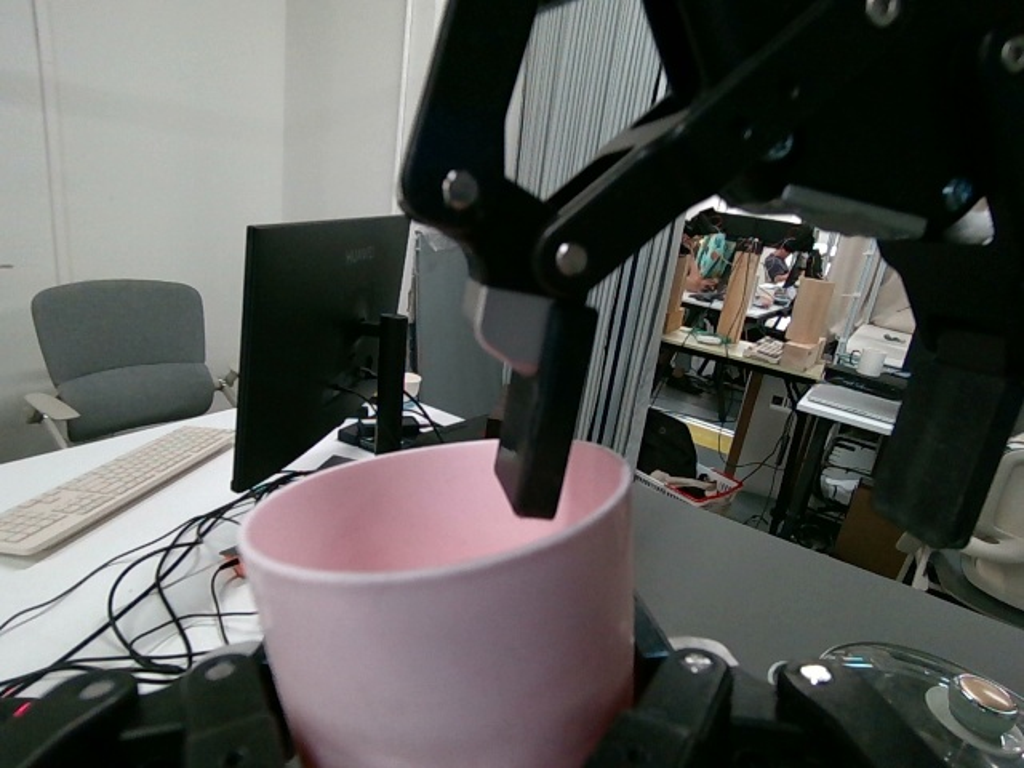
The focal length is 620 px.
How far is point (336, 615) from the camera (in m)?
0.083
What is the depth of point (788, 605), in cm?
92.0
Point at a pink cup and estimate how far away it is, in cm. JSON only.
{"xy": [445, 631], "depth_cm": 8.2}
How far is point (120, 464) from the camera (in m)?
1.025
